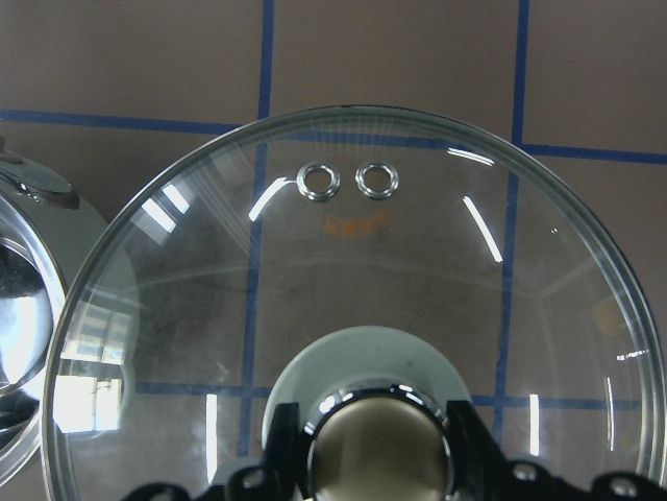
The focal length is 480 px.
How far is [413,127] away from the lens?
196mm

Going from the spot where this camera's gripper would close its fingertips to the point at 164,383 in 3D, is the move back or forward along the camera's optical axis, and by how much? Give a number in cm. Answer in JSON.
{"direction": "forward", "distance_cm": 5.8}

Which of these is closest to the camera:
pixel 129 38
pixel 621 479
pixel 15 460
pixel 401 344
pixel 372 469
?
pixel 621 479

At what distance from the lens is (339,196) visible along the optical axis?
0.21 m

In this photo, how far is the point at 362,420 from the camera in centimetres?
13.0

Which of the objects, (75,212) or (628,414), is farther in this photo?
(75,212)

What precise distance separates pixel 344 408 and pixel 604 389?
13.8 cm

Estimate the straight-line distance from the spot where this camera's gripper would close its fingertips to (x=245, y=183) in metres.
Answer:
0.11

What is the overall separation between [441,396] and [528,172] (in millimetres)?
100

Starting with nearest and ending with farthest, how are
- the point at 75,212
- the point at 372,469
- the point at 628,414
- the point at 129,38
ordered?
the point at 372,469
the point at 628,414
the point at 75,212
the point at 129,38

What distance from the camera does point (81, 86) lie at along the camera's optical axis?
428 mm

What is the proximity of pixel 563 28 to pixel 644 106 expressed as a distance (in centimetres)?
10.8

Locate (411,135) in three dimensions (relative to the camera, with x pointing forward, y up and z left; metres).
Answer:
(0.197, 0.046, -0.029)

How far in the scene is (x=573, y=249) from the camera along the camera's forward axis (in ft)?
0.66

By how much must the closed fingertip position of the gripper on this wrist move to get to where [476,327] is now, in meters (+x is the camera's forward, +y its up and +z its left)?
(0.275, -0.012, -0.113)

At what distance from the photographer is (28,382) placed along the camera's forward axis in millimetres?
386

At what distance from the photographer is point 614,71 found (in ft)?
1.49

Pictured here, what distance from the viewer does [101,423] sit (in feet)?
0.64

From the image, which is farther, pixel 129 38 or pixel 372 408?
pixel 129 38

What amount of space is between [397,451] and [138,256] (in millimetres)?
129

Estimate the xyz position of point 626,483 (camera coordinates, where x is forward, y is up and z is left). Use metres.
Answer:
(0.101, -0.050, -0.061)

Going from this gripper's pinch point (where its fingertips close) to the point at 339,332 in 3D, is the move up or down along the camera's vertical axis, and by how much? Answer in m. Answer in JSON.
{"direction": "up", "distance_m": 0.032}

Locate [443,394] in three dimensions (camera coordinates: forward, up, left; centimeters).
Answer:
(15.2, -4.6, -3.3)

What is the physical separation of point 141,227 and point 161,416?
0.09 m

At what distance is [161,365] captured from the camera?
0.22 metres

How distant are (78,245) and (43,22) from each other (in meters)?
0.23

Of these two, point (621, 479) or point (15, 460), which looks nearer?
point (621, 479)
